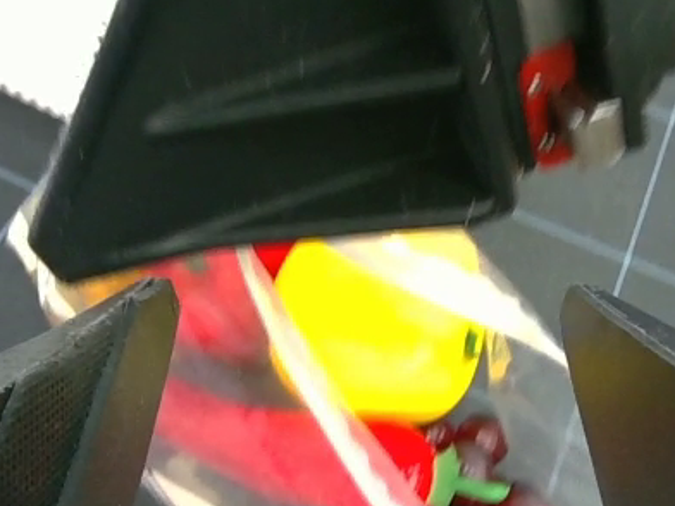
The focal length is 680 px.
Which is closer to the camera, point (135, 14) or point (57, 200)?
point (135, 14)

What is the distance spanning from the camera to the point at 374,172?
10.8 cm

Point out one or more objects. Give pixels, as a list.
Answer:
- red chili [297, 448]
- round yellow fruit [374, 329]

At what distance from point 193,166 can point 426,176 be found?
0.036 metres

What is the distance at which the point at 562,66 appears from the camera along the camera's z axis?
0.281 ft

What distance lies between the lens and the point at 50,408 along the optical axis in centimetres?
9.7

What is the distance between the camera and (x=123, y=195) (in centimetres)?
10.9

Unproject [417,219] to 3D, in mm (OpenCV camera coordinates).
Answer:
(12, -5, 103)

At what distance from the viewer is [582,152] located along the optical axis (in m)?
0.087

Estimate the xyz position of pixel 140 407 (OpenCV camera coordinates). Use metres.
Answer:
(-0.037, 0.029, 0.132)

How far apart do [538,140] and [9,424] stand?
7.8 centimetres

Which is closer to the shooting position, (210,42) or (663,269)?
(210,42)

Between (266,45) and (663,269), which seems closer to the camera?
(266,45)

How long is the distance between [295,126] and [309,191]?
12mm

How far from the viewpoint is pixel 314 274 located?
0.787 ft

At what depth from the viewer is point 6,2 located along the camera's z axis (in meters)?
0.450

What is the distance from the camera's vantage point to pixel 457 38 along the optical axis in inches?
3.13
